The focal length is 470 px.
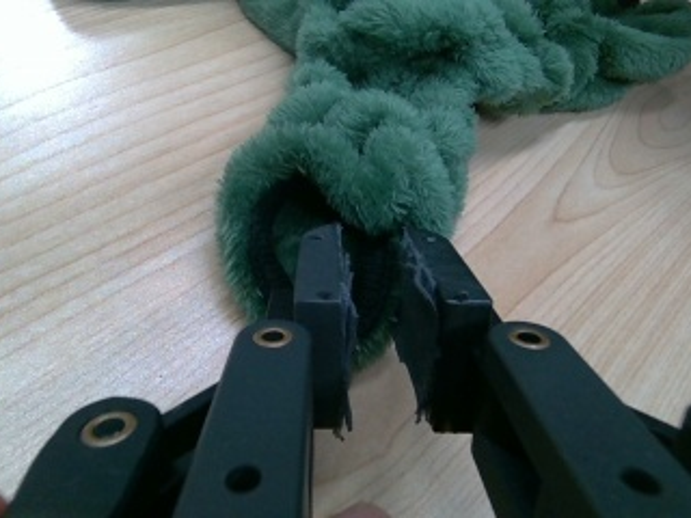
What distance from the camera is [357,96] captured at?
0.109 metres

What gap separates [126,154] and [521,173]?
0.126 m

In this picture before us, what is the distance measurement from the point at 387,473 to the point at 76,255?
0.273 feet

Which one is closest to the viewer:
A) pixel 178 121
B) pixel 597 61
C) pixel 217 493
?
pixel 217 493

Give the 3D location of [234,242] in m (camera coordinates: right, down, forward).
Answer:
(-0.023, -0.003, 0.096)

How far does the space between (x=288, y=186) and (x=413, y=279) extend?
3.4 centimetres

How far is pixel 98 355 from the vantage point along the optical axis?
9.3 cm

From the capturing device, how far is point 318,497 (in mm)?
92

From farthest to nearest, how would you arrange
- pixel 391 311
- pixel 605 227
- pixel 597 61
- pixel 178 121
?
pixel 597 61, pixel 605 227, pixel 178 121, pixel 391 311

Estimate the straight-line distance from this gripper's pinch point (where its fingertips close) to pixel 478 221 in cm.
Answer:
5.2

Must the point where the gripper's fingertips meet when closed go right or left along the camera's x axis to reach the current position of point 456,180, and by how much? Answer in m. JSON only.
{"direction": "right", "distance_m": 0.023}

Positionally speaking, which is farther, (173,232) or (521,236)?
(521,236)

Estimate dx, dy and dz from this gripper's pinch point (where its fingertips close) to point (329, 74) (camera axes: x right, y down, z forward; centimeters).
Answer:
(-0.9, -6.0, 2.0)

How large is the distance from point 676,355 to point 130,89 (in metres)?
0.177

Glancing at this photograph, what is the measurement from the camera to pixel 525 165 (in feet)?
0.549

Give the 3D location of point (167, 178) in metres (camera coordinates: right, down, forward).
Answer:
(-0.047, -0.021, 0.121)

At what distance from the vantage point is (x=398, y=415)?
0.106m

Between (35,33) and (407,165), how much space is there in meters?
0.120

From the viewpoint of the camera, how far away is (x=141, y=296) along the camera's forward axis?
0.336 ft

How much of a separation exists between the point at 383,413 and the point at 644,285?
0.102 m

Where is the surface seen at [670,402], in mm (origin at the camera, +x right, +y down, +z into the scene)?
(89, 39, 131)

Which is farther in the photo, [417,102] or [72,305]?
[417,102]

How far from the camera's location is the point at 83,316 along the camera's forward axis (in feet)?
0.316

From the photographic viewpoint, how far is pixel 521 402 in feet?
0.197

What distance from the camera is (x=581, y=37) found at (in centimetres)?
17.7

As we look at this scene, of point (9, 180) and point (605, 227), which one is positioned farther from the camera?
point (605, 227)

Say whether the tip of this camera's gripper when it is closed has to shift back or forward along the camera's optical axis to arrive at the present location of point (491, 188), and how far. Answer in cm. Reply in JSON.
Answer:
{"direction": "forward", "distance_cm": 4.2}
